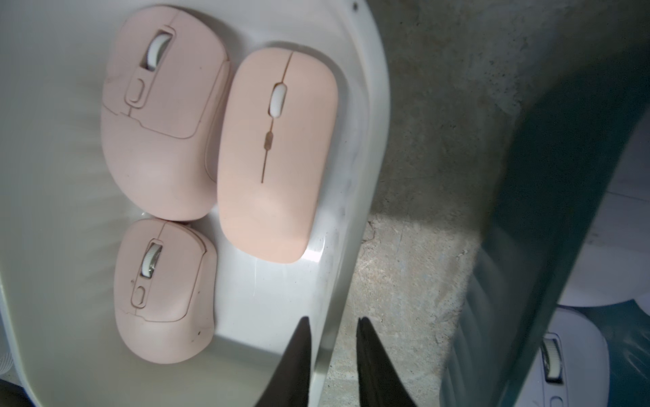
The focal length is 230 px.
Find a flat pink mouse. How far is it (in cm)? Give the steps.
Pixel: (277, 158)
Opposite edges: (221, 142), (324, 165)
Apparent span = √((324 − 221)² + (165 − 142)²) = 106 px
True span ≈ 5.4 cm
Distance from the camera = focal length × true span / apparent span = 230 × 5.4 / 106 = 11.7 cm
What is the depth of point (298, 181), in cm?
11.6
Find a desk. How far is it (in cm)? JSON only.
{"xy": [421, 176], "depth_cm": 13.3}
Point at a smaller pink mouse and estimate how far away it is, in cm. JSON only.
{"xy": [164, 292], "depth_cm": 14.3}
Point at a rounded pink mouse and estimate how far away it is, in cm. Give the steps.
Pixel: (162, 116)
Opposite edges: (102, 105), (222, 119)
Apparent span = √((222 − 102)² + (119 − 105)²) = 121 px
True span ≈ 5.8 cm
Distance from the camera = focal length × true span / apparent span = 230 × 5.8 / 121 = 11.0 cm
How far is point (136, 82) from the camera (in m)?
0.111
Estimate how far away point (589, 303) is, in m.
0.113
